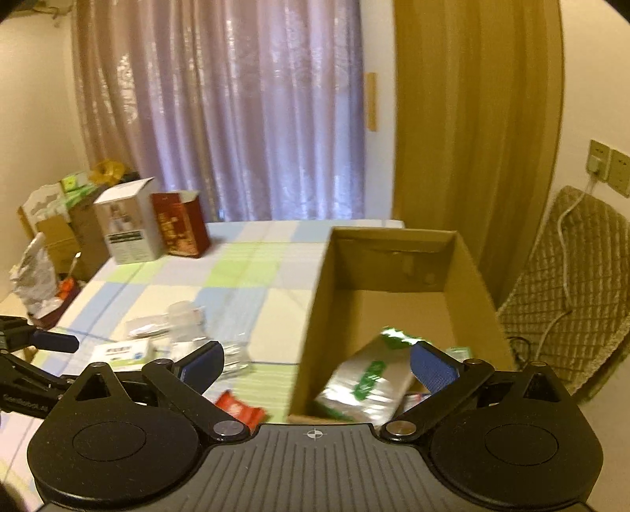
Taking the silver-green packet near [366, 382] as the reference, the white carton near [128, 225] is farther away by 0.284 m.
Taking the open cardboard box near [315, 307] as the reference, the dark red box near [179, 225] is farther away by 0.268 m.
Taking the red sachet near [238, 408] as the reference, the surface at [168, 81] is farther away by 0.857 m.
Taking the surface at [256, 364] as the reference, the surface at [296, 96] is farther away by 0.875 m.
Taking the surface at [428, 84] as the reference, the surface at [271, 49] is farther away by 0.606 m.
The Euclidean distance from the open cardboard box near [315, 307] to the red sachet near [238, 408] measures 0.162 m.
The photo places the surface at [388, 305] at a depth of 0.498 m.
